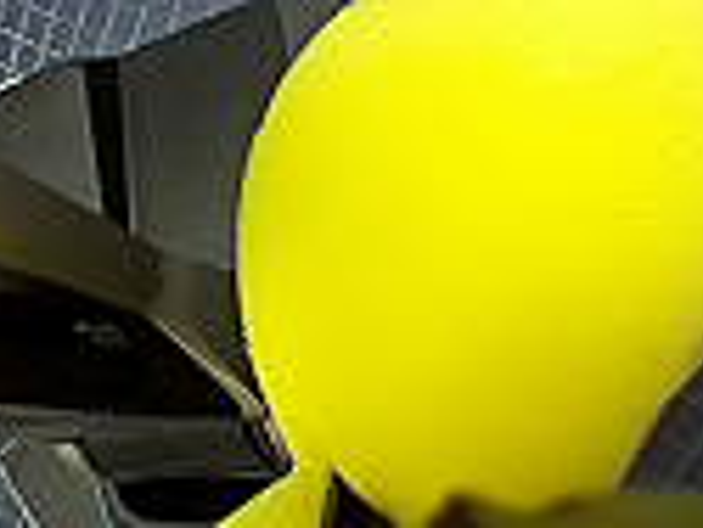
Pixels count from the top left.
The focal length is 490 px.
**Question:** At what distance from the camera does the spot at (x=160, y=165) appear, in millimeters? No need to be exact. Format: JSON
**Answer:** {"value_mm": 454}

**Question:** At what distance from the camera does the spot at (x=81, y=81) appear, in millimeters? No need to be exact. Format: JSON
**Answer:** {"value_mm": 435}

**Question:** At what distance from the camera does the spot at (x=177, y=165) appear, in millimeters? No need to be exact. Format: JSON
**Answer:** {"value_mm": 450}

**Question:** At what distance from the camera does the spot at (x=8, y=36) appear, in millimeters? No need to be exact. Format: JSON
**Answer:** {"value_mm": 779}

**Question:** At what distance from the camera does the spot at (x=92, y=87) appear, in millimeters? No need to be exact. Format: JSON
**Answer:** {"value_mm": 442}

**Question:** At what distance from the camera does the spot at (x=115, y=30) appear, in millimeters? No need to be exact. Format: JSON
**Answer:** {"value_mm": 737}

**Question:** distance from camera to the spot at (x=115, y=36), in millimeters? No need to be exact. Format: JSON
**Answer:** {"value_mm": 738}

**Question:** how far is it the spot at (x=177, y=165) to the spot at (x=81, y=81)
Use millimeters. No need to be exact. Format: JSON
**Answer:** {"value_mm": 117}

